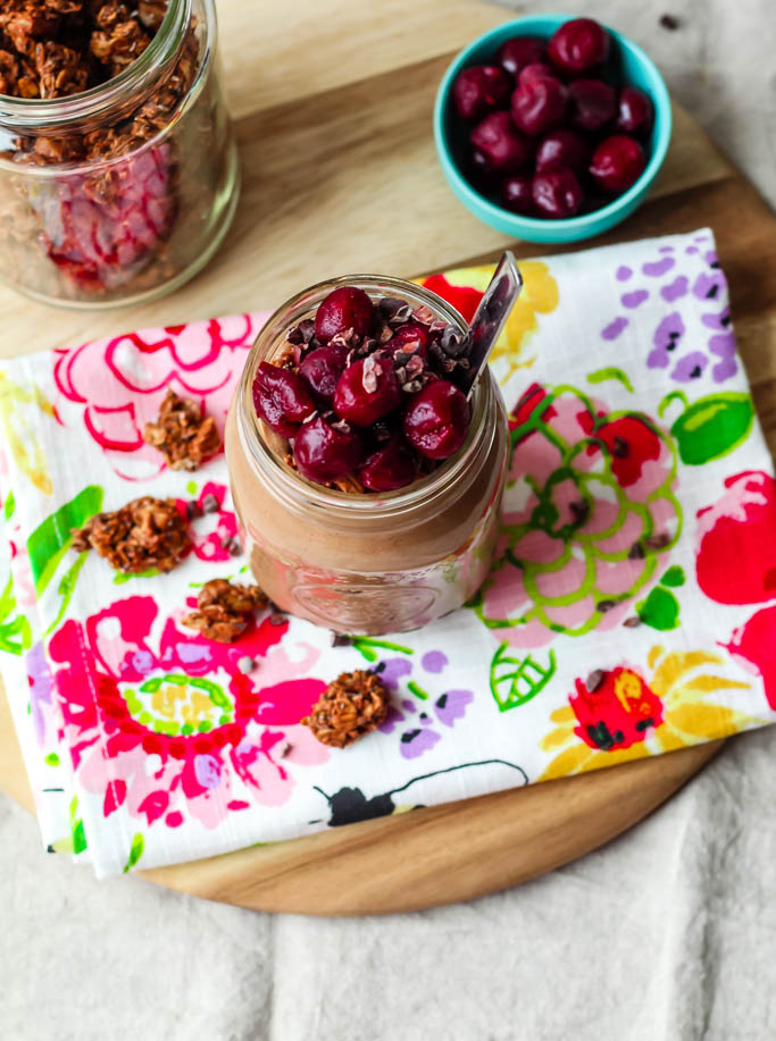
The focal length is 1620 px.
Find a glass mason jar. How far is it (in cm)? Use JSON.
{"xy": [365, 530], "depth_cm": 47.8}
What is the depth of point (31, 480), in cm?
59.6
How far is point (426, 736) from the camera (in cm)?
58.6
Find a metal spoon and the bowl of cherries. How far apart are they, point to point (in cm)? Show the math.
Metal spoon: pixel (491, 318), depth ≈ 44.9 cm
Bowl of cherries: pixel (552, 126), depth ≈ 62.6 cm
Offset in the image plane ≈ 10.2 cm
Depth offset = 62.6 − 44.9 = 17.7 cm
Distance = √(offset in the image plane² + depth offset²) = √(10.2² + 17.7²) = 20.4 cm
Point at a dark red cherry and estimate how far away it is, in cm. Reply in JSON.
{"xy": [437, 420], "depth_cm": 44.0}
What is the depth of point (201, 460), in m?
0.604
